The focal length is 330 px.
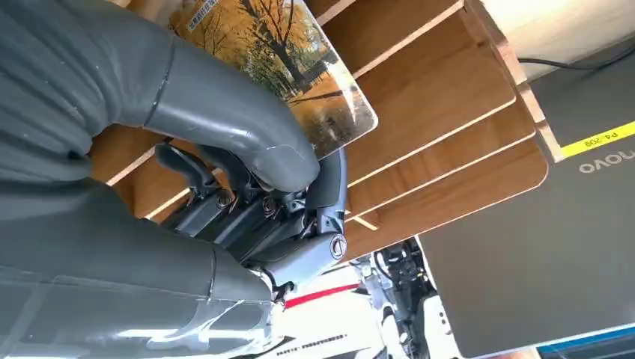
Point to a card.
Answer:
(314, 82)

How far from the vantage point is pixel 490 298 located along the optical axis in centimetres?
25.1

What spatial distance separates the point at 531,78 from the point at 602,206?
0.524 feet

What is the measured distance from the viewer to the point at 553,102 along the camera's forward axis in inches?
12.60

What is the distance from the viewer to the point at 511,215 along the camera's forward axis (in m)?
0.278

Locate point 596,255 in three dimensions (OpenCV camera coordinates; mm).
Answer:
(204, 54, 235)

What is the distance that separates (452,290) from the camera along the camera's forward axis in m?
0.267

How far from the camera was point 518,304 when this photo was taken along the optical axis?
24.0 centimetres

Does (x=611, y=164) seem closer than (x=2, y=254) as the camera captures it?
No

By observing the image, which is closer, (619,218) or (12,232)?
(12,232)

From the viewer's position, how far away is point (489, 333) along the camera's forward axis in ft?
0.785

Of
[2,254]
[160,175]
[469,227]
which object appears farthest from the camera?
[469,227]

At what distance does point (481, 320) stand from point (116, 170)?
0.888 ft

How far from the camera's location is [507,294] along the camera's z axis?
247 mm

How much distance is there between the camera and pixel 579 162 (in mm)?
277

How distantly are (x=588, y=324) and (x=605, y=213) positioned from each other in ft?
0.286

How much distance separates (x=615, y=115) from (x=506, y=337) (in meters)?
0.222

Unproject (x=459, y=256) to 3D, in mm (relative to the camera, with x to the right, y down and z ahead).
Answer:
(122, 65, 279)
